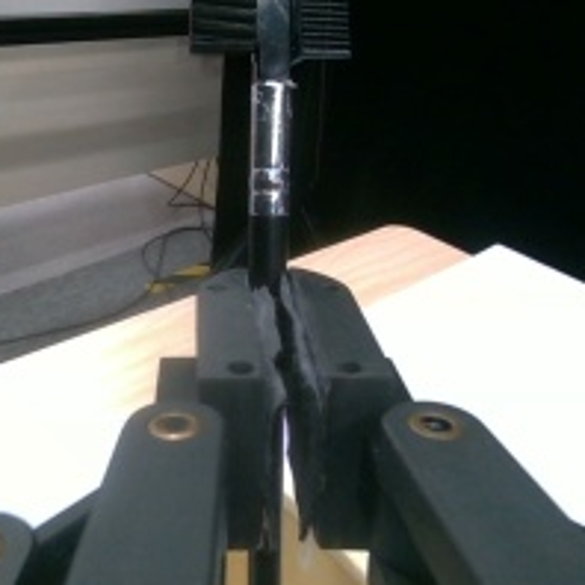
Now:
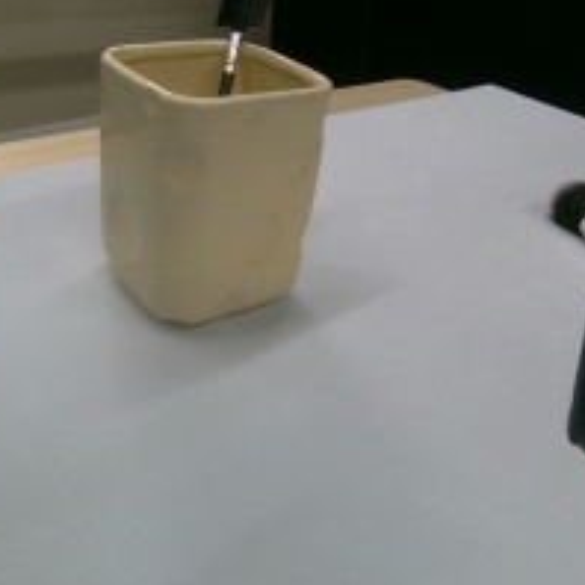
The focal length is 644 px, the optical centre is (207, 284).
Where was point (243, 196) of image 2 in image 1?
out of view
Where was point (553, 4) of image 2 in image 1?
[524, 104]
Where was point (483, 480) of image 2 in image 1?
out of view
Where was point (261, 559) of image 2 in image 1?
out of view
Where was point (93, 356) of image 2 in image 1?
out of view
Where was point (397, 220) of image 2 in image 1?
hidden
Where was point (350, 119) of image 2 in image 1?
hidden
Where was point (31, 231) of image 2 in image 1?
out of view
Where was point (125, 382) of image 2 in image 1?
out of view
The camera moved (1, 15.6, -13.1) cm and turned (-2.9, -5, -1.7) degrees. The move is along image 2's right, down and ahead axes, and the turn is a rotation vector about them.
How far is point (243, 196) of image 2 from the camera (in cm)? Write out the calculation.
Match in image 1: out of view, so can't triangulate
Estimated depth ~ 26.2 cm
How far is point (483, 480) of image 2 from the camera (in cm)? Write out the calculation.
Match in image 1: out of view, so can't triangulate
Estimated depth ~ 23.7 cm
